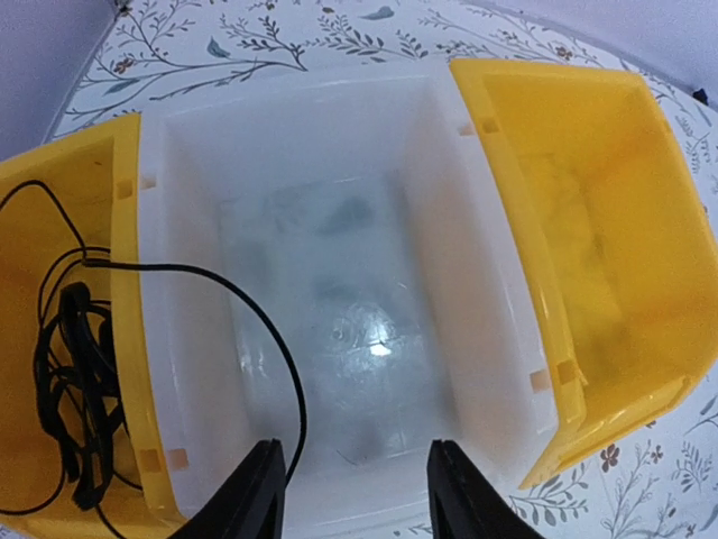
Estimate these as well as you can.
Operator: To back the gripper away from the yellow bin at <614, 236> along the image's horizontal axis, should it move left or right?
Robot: left
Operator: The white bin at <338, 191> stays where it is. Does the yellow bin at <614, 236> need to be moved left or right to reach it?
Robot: left
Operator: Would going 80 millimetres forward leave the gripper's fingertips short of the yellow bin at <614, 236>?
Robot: yes
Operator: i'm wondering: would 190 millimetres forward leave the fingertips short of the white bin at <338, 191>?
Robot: no
